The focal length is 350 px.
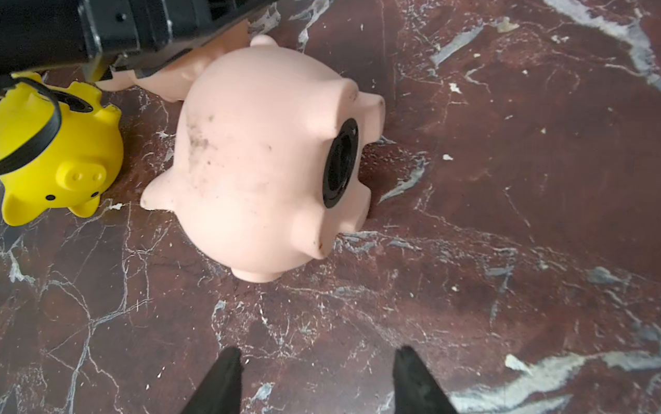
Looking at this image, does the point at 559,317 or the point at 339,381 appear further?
the point at 339,381

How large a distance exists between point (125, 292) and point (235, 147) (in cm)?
25.5

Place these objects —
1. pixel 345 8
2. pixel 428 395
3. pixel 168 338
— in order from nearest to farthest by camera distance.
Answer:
pixel 428 395
pixel 345 8
pixel 168 338

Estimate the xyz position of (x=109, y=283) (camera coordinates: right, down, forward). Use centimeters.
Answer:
(-21.1, 6.6, 33.4)

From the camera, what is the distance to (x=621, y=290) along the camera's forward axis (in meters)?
0.17

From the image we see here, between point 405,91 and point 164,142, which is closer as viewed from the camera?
point 405,91

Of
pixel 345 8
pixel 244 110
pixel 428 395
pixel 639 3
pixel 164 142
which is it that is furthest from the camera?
pixel 164 142

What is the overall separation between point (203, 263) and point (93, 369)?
152 millimetres

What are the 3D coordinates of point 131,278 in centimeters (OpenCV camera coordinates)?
(-18.2, 5.9, 32.0)

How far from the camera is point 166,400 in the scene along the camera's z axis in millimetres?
280

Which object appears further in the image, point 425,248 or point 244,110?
point 425,248

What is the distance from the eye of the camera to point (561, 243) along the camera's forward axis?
7.02 inches

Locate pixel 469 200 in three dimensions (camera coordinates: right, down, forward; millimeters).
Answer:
(77, -5, 199)

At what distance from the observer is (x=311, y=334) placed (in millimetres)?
232

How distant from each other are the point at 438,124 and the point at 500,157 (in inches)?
1.53

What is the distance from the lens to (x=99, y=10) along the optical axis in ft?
0.34

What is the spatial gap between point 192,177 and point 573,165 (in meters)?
0.18

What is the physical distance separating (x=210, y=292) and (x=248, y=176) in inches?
6.51

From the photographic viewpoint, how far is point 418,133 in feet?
0.71

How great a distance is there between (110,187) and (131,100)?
0.298ft

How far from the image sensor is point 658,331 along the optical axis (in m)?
0.16

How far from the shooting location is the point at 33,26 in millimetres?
113

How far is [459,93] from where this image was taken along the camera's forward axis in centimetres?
20.9
